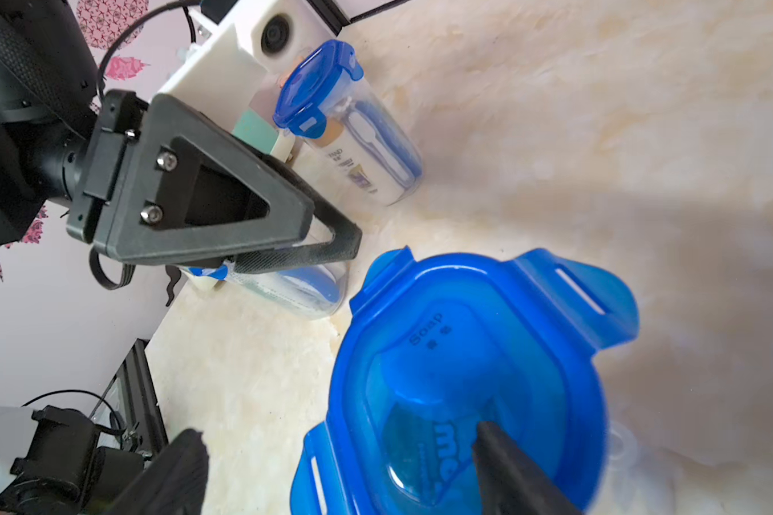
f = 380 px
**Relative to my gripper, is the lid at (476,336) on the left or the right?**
Right

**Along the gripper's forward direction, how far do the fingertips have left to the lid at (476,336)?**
Around 3.6 centimeters

